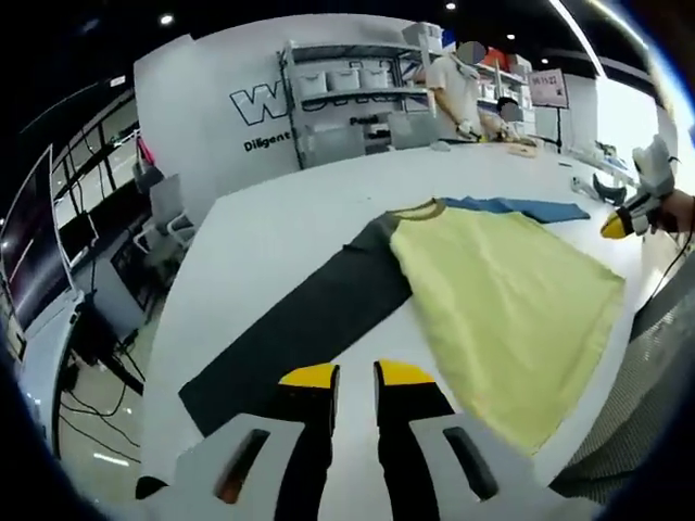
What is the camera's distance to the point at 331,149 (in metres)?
1.859

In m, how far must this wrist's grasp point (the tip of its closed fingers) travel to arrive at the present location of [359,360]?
0.094

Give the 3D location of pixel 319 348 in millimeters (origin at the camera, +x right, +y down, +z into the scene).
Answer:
(-34, 92, 223)

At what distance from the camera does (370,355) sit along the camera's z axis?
0.209 meters

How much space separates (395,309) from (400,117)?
234.8cm

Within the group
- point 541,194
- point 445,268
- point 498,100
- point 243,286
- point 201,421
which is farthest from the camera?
point 498,100

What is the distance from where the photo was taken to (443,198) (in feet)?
1.572

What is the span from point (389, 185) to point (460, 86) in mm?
1206

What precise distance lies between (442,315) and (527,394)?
12.6 cm

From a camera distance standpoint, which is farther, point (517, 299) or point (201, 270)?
point (201, 270)

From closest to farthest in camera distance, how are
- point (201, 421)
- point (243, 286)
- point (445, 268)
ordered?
point (201, 421)
point (445, 268)
point (243, 286)

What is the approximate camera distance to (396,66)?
2216mm

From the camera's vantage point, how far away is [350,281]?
0.992ft

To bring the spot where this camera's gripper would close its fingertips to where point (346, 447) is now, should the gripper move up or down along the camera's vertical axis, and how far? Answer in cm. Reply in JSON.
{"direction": "down", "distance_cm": 9.7}

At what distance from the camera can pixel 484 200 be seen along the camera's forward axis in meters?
0.458

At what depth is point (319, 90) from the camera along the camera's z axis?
1.702 meters

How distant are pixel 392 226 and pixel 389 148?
1.879 meters

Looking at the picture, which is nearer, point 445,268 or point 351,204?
point 445,268

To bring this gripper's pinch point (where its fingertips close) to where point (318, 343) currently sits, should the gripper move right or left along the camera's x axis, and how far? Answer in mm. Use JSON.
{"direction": "left", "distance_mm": 34}

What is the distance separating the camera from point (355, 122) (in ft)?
8.185

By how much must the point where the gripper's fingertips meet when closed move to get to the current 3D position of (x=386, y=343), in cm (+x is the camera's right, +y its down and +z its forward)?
(3.5, 3.3, 9.3)

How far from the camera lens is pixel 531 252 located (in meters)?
0.286

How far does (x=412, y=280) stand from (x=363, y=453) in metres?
0.188

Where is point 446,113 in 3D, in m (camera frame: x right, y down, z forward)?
(0.618, -0.967, 1.207)

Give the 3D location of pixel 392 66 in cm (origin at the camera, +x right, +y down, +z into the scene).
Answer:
(52.3, -256.8, 223.3)

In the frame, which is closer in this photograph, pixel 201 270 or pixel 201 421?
pixel 201 421

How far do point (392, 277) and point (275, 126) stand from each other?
258.5cm
